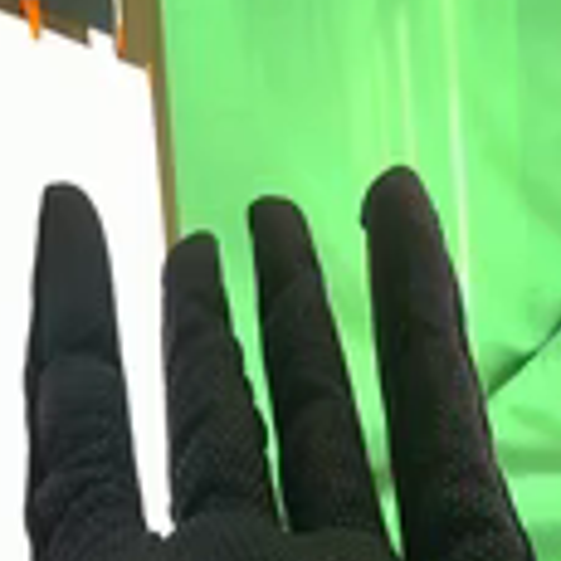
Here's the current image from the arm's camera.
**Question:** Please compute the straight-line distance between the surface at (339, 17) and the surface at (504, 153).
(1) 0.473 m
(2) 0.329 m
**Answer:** (1)

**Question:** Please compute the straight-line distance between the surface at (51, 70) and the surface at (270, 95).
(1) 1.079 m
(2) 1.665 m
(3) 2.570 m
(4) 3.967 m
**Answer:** (1)

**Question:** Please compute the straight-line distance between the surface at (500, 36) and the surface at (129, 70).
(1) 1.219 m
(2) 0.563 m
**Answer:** (1)

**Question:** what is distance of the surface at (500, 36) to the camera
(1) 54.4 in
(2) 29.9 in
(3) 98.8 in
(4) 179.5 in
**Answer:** (1)

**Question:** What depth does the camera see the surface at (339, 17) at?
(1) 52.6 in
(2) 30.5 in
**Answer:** (1)

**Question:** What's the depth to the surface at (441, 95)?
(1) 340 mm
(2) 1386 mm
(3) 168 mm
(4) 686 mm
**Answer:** (2)

